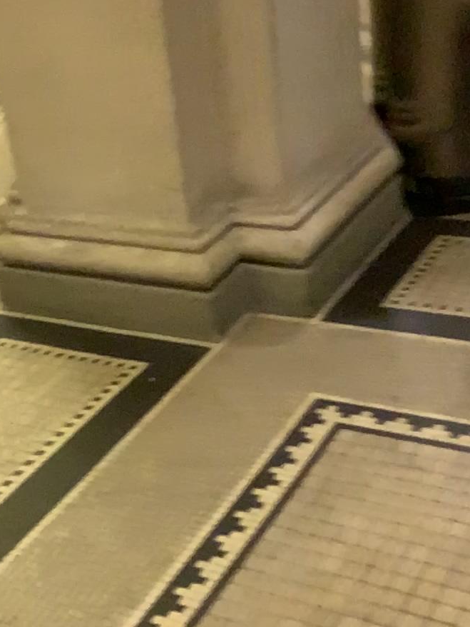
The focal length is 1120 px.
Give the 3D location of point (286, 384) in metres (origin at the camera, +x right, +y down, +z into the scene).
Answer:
(0.12, 0.16, 2.61)

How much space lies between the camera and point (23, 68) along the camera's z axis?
2848 millimetres

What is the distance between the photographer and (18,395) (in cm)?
270

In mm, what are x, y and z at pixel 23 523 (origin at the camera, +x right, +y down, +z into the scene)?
(-424, 422, 2231)

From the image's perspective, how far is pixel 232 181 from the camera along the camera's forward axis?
2.95 meters

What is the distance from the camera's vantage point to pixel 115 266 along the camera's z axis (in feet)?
9.55

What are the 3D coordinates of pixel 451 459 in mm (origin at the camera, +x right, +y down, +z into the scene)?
(434, 294, 2298)

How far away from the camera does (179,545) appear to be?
6.99ft

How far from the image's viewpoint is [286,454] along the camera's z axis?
2366 mm

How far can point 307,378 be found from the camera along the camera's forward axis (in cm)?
262

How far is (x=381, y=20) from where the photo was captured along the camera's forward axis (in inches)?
136

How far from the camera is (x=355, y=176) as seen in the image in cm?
318
